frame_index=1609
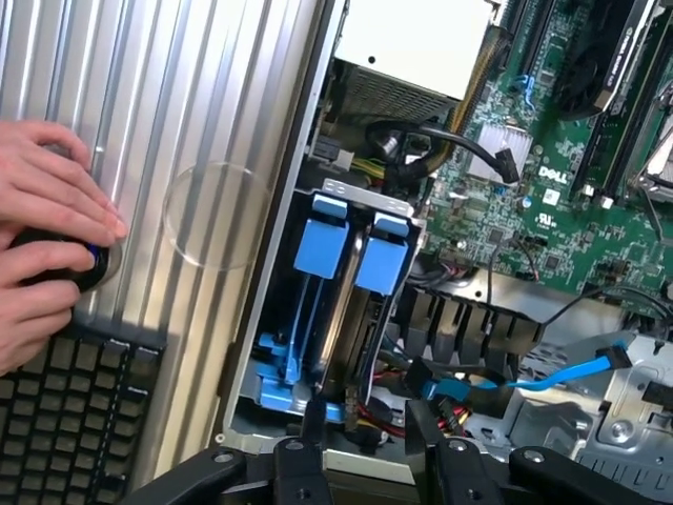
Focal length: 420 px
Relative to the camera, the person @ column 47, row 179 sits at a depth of 29 centimeters.
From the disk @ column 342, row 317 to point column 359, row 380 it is 4 centimeters.
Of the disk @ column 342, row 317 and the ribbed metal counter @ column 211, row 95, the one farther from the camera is the ribbed metal counter.
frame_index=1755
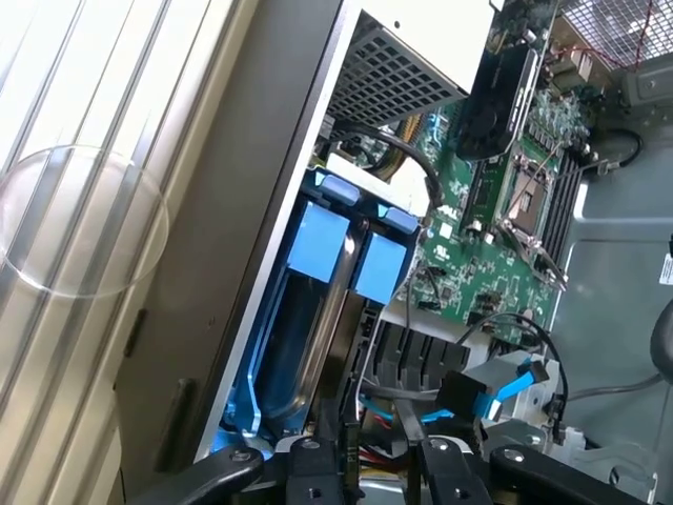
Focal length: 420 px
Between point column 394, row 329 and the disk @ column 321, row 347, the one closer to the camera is the disk @ column 321, row 347.
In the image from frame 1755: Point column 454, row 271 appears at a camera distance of 39 centimeters.
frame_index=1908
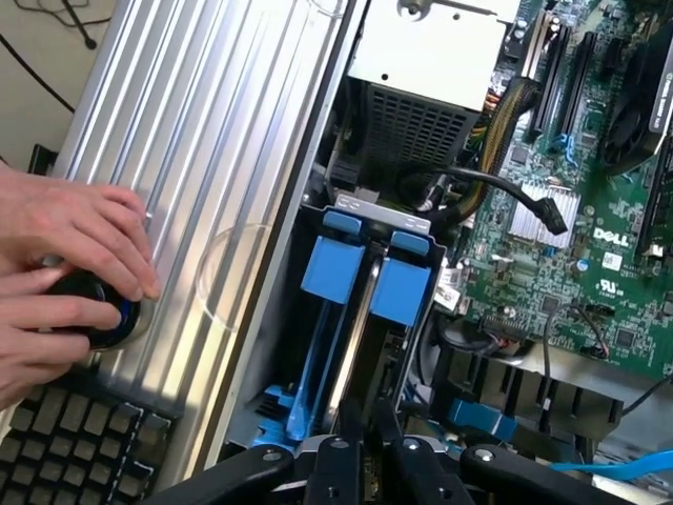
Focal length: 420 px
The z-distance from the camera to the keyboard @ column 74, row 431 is 32 centimeters.
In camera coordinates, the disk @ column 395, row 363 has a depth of 19 centimeters.
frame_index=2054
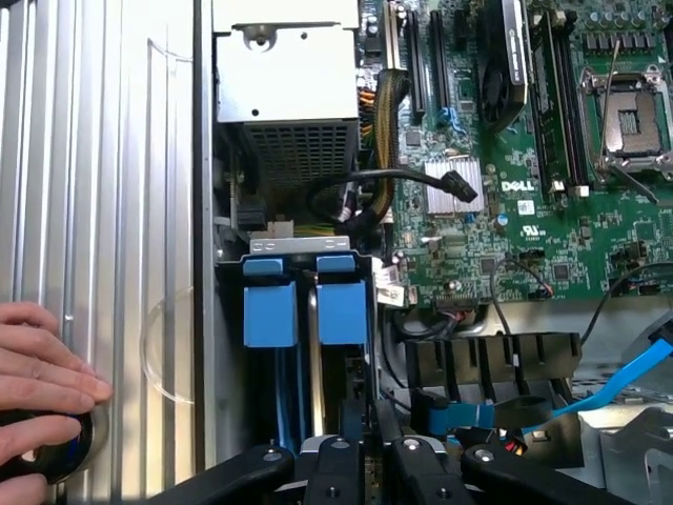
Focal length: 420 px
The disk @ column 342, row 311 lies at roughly 18 centimeters from the camera.
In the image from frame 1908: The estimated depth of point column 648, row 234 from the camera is 31 centimeters.
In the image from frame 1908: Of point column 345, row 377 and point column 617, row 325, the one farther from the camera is point column 617, row 325.
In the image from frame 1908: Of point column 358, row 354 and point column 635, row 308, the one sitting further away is point column 635, row 308.
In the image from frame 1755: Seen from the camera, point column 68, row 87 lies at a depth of 25 centimeters.
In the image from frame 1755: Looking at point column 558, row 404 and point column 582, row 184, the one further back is point column 582, row 184.
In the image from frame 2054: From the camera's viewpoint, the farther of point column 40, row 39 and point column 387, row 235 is point column 40, row 39.
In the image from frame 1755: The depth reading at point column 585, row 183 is 49 centimeters.
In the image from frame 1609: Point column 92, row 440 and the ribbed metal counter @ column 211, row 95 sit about 31 centimeters from each other.
